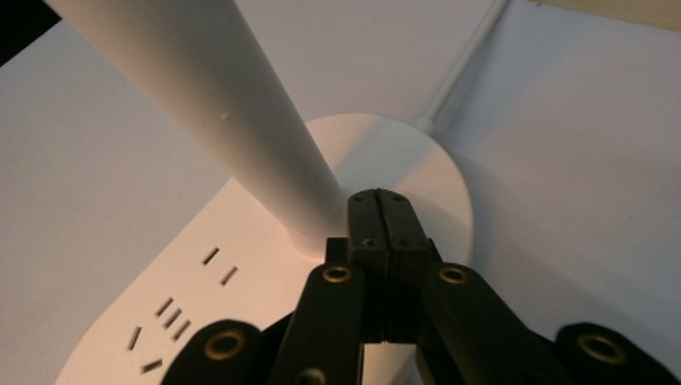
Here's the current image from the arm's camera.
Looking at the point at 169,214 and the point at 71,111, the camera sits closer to the point at 169,214.
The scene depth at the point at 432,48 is 19 cm.
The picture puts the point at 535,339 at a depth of 5 cm.
